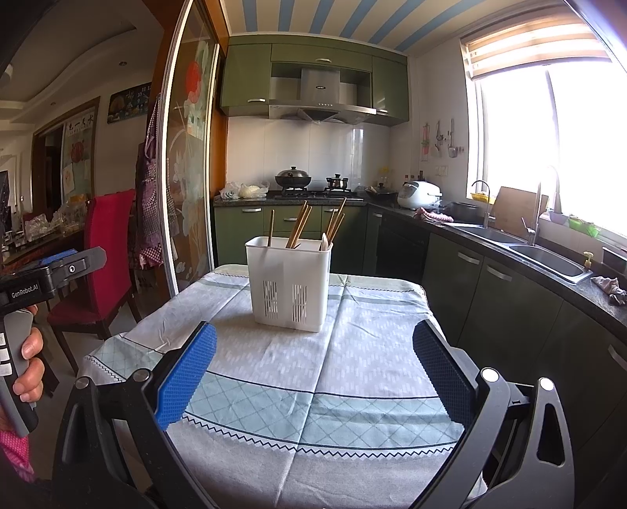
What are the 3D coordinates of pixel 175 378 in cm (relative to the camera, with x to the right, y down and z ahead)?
(-5.0, 4.4, 7.0)

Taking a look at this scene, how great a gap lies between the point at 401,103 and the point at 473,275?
1854mm

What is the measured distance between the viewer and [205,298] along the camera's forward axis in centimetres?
52.3

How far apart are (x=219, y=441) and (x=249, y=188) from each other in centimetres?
197.4

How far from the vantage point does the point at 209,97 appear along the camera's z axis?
1379mm

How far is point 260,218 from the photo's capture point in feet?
6.085

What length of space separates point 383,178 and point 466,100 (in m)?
1.240

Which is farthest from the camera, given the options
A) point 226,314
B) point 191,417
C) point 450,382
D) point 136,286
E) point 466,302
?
point 136,286

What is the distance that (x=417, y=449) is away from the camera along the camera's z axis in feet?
0.629

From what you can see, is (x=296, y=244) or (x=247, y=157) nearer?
(x=296, y=244)

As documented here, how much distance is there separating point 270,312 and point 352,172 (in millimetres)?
2241

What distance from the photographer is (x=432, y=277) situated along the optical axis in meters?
1.128

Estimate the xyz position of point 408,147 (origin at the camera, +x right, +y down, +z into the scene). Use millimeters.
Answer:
(942, -1073, 2029)

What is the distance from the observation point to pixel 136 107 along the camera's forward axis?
171.0 cm

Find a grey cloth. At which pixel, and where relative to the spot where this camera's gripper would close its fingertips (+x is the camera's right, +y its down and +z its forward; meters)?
(314, 376), offset (0.002, 0.134, 0.191)

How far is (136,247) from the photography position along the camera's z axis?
1.183 m

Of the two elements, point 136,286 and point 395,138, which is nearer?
point 136,286

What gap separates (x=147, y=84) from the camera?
5.392 feet
